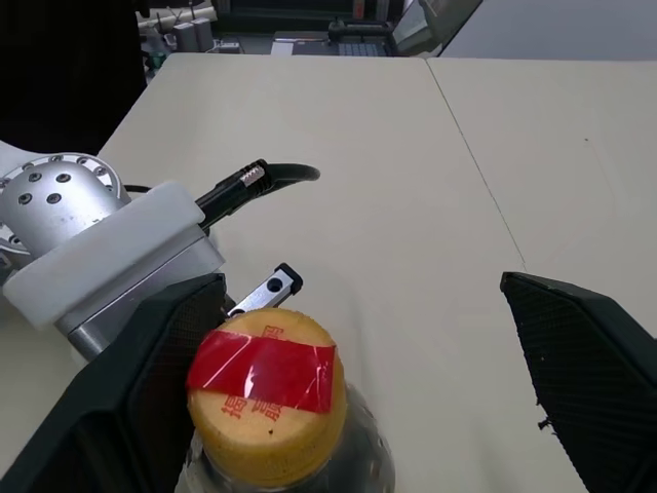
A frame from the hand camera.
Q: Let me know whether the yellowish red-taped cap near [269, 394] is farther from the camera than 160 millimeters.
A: No
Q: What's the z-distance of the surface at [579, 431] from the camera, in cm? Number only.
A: 7.3
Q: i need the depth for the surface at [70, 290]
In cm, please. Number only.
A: 12.0
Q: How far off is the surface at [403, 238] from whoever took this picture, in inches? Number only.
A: 13.1
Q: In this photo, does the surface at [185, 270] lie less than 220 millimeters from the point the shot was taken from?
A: Yes
